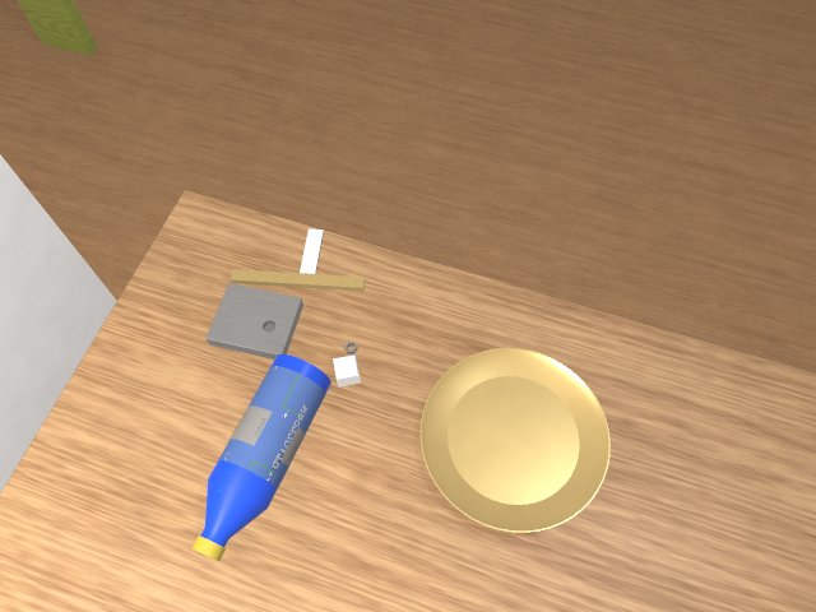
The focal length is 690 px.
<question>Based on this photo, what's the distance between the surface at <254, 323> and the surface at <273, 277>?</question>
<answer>6.9 cm</answer>
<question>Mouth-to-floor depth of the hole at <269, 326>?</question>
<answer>0.9 cm</answer>
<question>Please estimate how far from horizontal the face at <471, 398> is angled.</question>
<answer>1 deg</answer>
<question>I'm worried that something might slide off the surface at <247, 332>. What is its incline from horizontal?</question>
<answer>0 deg</answer>
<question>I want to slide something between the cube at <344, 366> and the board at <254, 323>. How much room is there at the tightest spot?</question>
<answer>5.9 cm</answer>
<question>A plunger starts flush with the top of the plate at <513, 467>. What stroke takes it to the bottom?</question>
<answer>1.3 cm</answer>
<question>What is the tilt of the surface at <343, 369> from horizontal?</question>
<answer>1 deg</answer>
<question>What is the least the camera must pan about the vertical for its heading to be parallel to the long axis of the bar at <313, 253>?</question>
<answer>6 deg</answer>
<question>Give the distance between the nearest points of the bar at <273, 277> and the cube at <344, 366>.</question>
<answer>9.4 cm</answer>
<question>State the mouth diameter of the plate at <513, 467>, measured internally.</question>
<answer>20.0 cm</answer>
